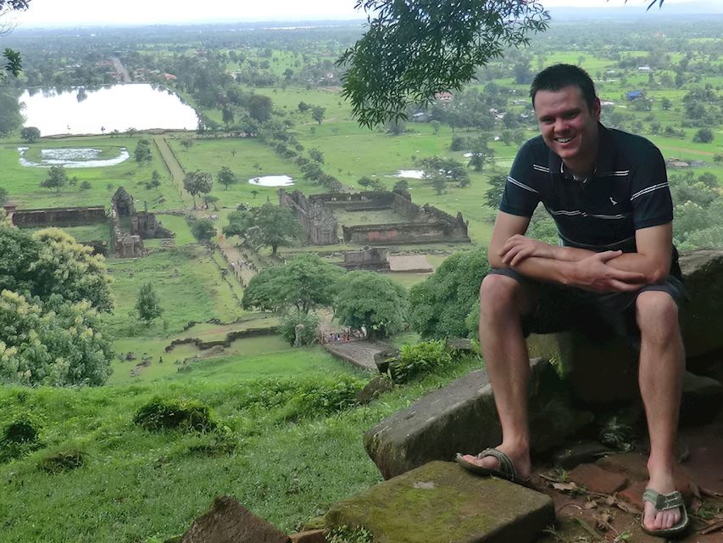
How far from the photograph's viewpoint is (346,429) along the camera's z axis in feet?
19.5

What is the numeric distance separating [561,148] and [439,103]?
61.4 metres

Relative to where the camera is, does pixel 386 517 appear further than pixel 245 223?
No

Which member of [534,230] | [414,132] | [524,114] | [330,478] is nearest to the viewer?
[330,478]

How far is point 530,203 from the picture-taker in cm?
336

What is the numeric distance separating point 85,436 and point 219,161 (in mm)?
56811

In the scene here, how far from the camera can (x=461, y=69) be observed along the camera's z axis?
8115 millimetres

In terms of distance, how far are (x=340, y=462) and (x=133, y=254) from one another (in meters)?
40.0

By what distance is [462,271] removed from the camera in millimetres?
23680

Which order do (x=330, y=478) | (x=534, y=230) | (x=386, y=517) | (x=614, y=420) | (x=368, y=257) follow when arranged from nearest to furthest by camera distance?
(x=386, y=517), (x=614, y=420), (x=330, y=478), (x=534, y=230), (x=368, y=257)

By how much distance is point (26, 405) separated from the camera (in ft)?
30.8

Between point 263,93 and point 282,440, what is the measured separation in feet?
244

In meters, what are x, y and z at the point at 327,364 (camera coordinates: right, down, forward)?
(-0.87, 2.35, 24.50)

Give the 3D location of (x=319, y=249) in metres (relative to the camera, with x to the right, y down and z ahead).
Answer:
(-2.00, -1.01, 45.18)

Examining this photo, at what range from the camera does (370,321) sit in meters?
29.8

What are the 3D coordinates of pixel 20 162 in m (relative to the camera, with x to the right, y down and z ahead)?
(-22.92, -7.32, 64.45)

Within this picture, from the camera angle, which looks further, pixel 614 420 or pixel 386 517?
pixel 614 420

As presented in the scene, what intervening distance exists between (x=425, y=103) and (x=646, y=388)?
5.76 m

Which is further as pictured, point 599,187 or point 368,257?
point 368,257

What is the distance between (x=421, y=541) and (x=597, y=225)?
4.05ft

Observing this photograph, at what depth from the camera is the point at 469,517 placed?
2.86m

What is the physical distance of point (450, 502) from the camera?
2.96 meters

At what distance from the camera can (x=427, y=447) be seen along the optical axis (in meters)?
3.50
